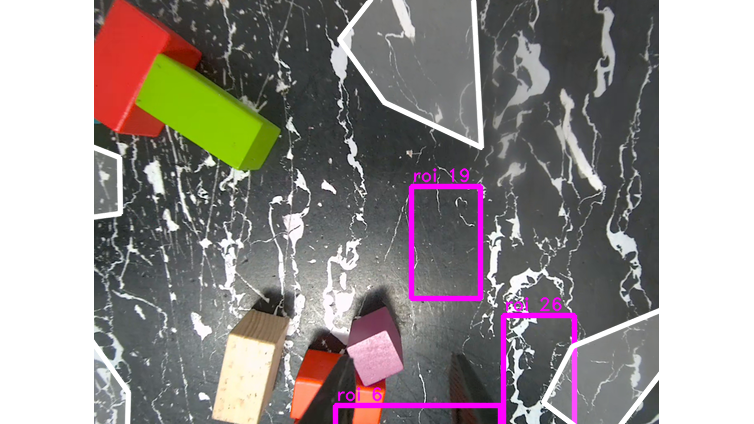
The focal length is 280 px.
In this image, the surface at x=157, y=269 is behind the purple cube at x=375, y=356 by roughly 0.028 m.
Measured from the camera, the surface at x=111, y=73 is 0.162 m away.
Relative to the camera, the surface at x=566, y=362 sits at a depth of 0.211 m.
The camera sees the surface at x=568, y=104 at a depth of 0.180 m.
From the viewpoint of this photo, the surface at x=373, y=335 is 0.181 m away.
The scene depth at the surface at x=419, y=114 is 0.185 m.
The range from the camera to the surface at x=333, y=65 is 0.183 m.
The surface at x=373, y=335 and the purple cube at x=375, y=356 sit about 0.013 m from each other.
